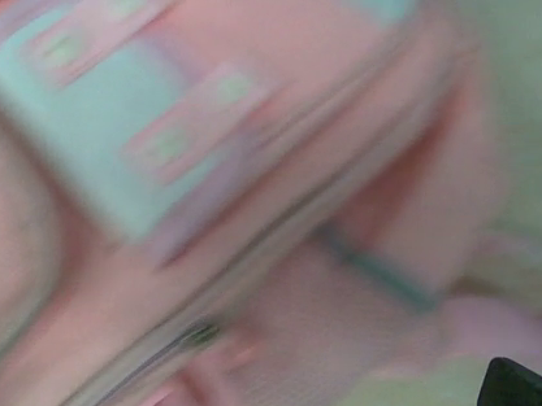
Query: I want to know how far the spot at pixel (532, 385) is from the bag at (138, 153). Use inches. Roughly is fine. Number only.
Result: 6
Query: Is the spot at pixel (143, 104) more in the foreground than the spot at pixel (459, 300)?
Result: yes
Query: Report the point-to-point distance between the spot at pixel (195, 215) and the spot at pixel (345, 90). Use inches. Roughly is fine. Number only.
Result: 3
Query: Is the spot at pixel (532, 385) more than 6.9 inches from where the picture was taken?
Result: no
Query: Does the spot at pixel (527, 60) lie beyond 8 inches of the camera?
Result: yes
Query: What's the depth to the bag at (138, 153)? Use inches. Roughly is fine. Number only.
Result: 7
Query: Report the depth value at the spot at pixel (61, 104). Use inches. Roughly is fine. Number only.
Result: 8
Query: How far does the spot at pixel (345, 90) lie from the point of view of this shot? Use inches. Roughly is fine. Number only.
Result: 8
